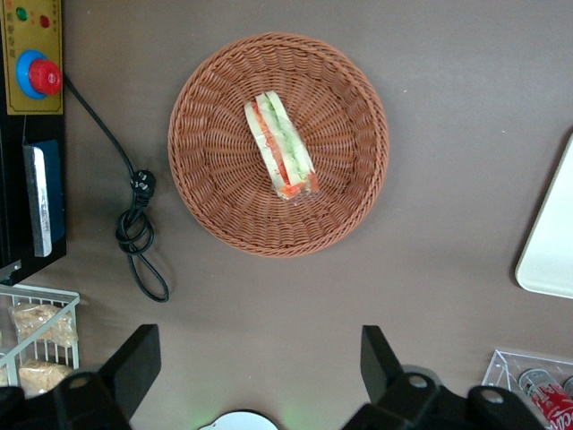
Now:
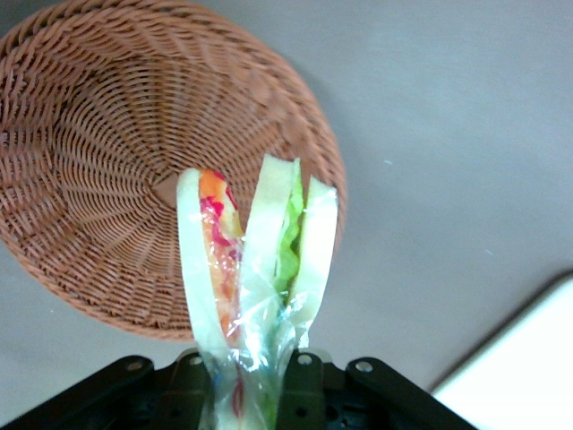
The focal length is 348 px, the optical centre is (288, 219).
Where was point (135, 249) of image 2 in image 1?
[260, 206]
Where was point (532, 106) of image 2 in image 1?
[484, 23]
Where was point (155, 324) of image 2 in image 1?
[285, 246]
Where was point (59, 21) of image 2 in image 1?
[211, 65]
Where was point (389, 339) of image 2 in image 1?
[459, 230]
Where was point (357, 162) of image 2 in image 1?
[385, 98]
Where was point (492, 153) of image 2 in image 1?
[472, 62]
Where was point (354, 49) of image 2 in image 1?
[360, 32]
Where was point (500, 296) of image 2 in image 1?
[530, 166]
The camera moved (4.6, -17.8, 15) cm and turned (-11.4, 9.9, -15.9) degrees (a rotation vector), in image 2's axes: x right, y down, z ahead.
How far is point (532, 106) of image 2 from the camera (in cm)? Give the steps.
Match in image 1: (484, 23)
Lens distortion: small
Corrected for the turn = (484, 23) rotated by (11.4, -9.9, 15.9) degrees = (485, 4)
Shift in y = 4 - 106 = -102 px
Pixels from centre = 4 - 219 = -215 px
Depth = (focal length * move down - pixels from centre * move ahead) / shift = (348 * (-17.8) - (-215) * 15) / (-102) = (-6194.4 - (-3225)) / (-102) = -2969.4 / (-102) = 29.1 cm
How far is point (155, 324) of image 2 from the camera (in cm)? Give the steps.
Match in image 1: (285, 246)
Lens distortion: small
Corrected for the turn = (285, 246) rotated by (11.4, -9.9, 15.9) degrees = (227, 167)
Shift in y = 167 - 324 = -157 px
Pixels from centre = 167 - 219 = -52 px
Depth = (focal length * move down - pixels from centre * move ahead) / shift = (348 * (-17.8) - (-52) * 15) / (-157) = (-6194.4 - (-780)) / (-157) = -5414.4 / (-157) = 34.5 cm
